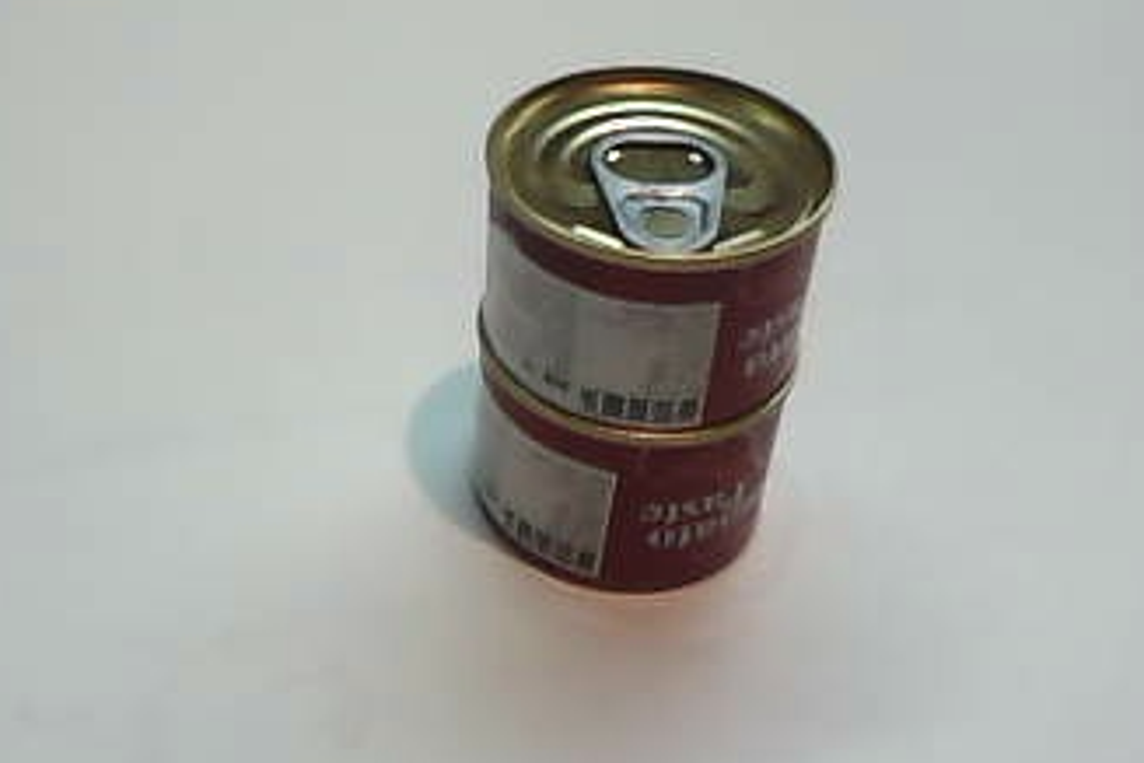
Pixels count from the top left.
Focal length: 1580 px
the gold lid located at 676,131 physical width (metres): 0.05
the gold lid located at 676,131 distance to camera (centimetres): 25
